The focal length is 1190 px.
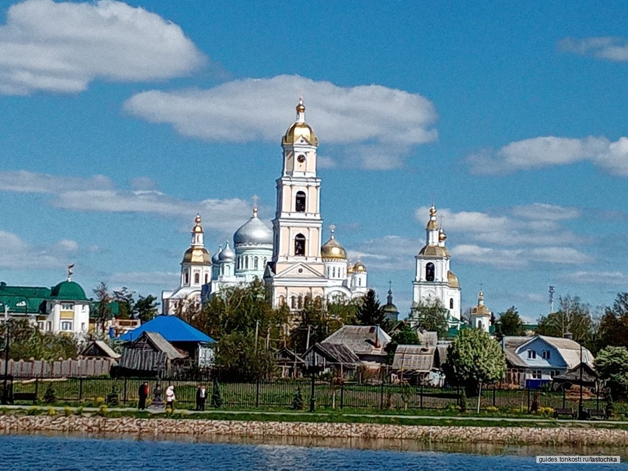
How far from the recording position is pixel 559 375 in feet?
237

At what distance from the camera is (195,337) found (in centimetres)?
7444

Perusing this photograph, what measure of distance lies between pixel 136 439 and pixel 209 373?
25.5m

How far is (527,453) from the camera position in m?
37.1

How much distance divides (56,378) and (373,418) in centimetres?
2348

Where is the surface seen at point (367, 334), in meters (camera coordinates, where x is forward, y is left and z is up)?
(79.44, -3.56, -6.60)

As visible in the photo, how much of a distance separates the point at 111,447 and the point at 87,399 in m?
10.2

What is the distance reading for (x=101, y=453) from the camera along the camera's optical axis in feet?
109

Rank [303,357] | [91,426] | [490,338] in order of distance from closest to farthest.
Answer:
[91,426] < [490,338] < [303,357]

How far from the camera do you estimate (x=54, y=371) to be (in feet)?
193

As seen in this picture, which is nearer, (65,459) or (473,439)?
(65,459)

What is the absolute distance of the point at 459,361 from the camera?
5050 centimetres

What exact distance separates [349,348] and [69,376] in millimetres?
20507

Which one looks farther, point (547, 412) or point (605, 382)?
point (605, 382)

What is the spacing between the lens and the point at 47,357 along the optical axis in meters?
62.9

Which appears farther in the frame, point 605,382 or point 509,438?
point 605,382

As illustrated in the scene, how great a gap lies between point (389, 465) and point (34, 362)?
2942cm

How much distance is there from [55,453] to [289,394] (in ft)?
55.5

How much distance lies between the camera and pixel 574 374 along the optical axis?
6550cm

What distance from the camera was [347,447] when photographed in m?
37.2

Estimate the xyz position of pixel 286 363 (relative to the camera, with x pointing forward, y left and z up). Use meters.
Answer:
(71.25, 1.68, -7.71)

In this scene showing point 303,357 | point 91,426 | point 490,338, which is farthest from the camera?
point 303,357

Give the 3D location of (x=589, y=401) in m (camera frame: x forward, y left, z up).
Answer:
(52.19, -12.09, -7.31)
